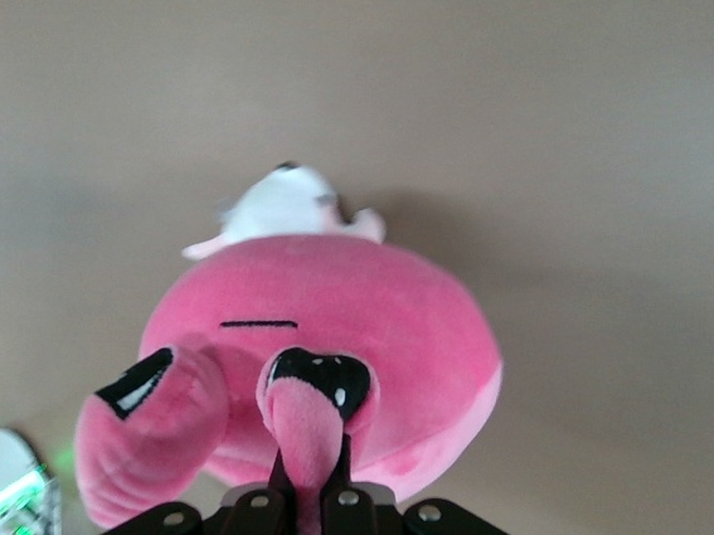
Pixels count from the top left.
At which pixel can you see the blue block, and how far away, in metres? I can't spot any blue block.
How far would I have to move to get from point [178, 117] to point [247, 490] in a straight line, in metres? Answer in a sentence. The segment joining point [178, 117] and point [247, 490] has a length of 0.58 meters.
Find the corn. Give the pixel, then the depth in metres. I'd need a view that shows the corn, and this one doesn't.
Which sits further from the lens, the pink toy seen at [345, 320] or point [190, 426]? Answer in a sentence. As for point [190, 426] and the pink toy seen at [345, 320], the farther away is the pink toy seen at [345, 320].
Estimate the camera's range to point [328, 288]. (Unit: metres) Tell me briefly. Point [328, 288] is at a depth of 0.20 meters.
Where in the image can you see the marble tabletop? I don't see the marble tabletop anywhere in the frame.
